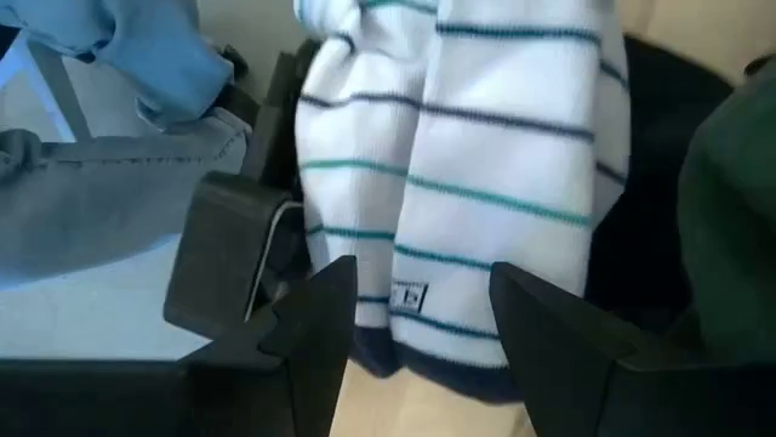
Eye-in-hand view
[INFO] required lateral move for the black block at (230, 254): Left.
